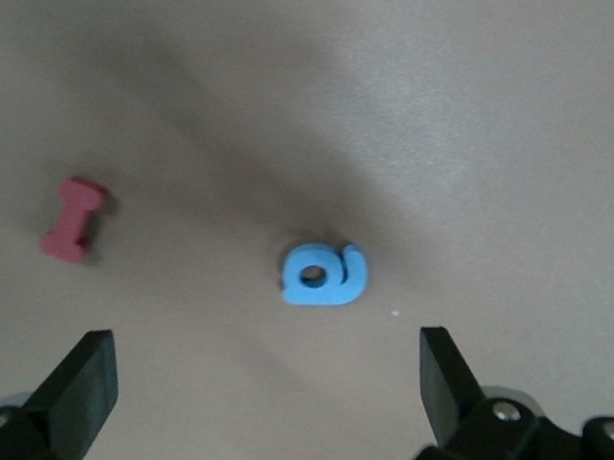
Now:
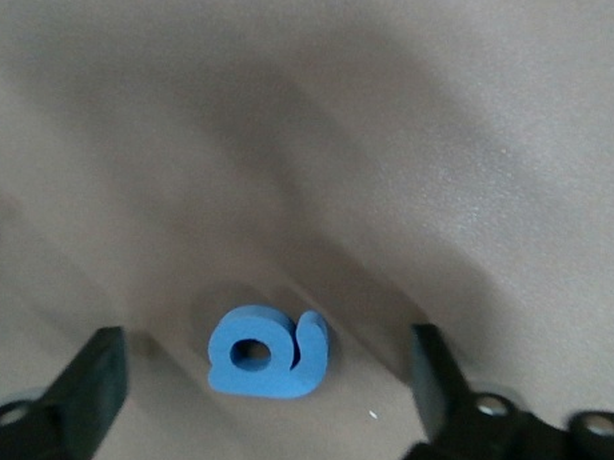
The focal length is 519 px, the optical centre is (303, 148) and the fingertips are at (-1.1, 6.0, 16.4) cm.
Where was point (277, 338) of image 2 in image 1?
[331, 263]
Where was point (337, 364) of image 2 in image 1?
[373, 279]
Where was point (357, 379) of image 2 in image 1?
[385, 289]
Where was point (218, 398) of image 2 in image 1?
[292, 307]
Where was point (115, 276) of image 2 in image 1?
[210, 230]
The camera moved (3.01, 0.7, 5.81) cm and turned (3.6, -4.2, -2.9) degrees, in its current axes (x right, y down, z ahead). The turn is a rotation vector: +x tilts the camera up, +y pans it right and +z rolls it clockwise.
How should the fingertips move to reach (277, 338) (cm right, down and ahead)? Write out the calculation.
Match in image 1: (331, 263)
Lens distortion: small
Corrected for the turn = (331, 263) rotated by (-3.6, 4.2, 2.9) degrees = (363, 301)
Shift in x = 363 − 277 = 86 px
Pixels from centre = 363 − 303 = 60 px
Depth = (focal length × move right − pixels from centre × move ahead) / shift = (519 × 3.01 − 60 × 5.81) / 86 = (1562.19 − 348.6) / 86 = 1213.59 / 86 = 14.1 cm
Right of the camera = (x − centre x) × depth / focal length = (277 − 303) × 14.1 / 519 = -0.7 cm
Down from the camera = (y − centre y) × depth / focal length = (338 − 148) × 14.1 / 519 = 5.2 cm
From the fingertips = (right, down, depth) − fingertips = (-0.7, 5.2, 14.1) − (-1.1, 6.0, 16.4) = (0.4, -0.8, -2.3) cm
Would closing now pinch that exact spot? maybe
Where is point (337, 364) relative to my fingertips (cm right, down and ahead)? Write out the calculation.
Match in image 1: (373, 279)
Lens distortion: small
Corrected for the turn = (373, 279) rotated by (-3.6, 4.2, 2.9) degrees = (406, 321)
Shift in x = 406 − 337 = 69 px
Pixels from centre = 406 − 303 = 103 px
Depth = (focal length × move right − pixels from centre × move ahead) / shift = (519 × 3.01 − 103 × 5.81) / 69 = (1562.19 − 598.43) / 69 = 963.76 / 69 = 14.0 cm
Right of the camera = (x − centre x) × depth / focal length = (337 − 303) × 14.0 / 519 = 0.9 cm
Down from the camera = (y − centre y) × depth / focal length = (364 − 148) × 14.0 / 519 = 5.8 cm
From the fingertips = (right, down, depth) − fingertips = (0.9, 5.8, 14.0) − (-1.1, 6.0, 16.4) = (2.0, -0.2, -2.4) cm
Would closing now pinch that exact spot? yes
